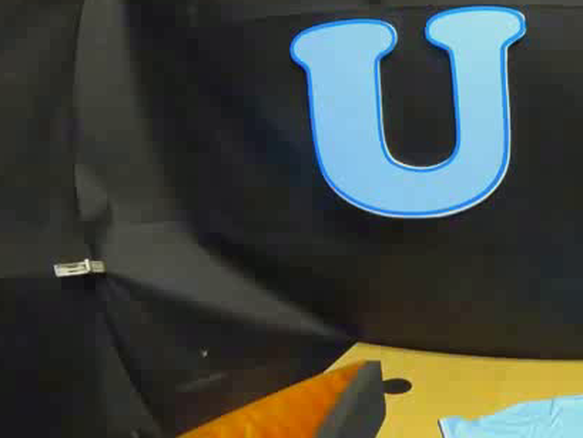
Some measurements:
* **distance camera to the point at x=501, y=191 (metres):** 0.561
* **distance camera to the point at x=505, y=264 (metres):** 0.612
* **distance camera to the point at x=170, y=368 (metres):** 0.824
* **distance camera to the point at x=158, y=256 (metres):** 0.826
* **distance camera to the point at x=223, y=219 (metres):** 0.818
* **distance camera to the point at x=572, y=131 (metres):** 0.487
